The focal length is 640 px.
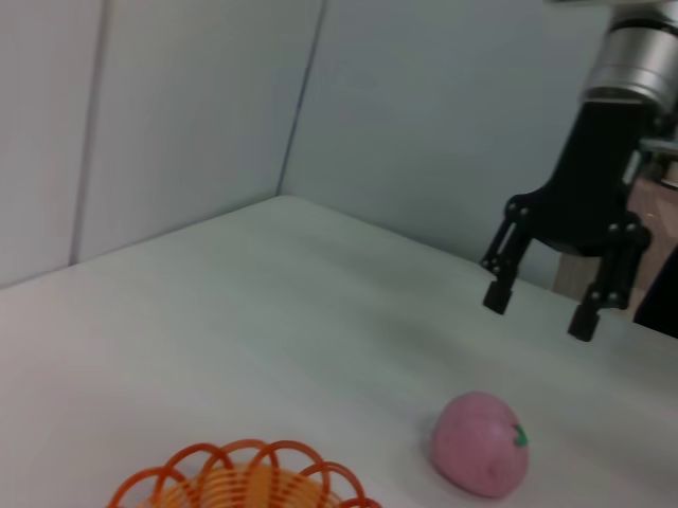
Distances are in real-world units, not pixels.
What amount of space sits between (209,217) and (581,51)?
0.44 meters

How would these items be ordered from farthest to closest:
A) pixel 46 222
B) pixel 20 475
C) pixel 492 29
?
pixel 492 29
pixel 46 222
pixel 20 475

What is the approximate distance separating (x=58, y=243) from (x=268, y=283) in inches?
7.14

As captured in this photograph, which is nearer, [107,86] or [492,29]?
[107,86]

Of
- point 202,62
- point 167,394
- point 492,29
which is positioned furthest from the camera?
point 492,29

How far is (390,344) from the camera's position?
547 millimetres

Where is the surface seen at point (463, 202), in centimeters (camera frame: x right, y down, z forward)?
(16.2, -6.7, 79.4)

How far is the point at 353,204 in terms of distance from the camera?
0.84 metres

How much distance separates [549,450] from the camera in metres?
0.46

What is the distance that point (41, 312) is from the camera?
1.513ft

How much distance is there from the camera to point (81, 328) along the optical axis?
17.92 inches

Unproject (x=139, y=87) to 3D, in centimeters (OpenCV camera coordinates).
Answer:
(-15.6, -13.8, 52.8)

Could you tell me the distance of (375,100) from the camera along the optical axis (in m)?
0.79

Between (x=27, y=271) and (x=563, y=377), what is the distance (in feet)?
1.48

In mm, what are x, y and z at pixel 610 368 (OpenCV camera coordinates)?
(262, 106, 614)

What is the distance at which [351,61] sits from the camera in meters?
0.79

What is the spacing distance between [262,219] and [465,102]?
0.901 ft

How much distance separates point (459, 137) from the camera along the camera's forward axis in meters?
0.77

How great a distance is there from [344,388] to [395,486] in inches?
3.77

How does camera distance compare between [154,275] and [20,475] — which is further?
[154,275]

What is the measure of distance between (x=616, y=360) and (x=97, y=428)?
1.592ft

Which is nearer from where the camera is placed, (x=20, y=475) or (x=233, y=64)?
(x=20, y=475)

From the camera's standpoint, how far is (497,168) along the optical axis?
0.77 metres
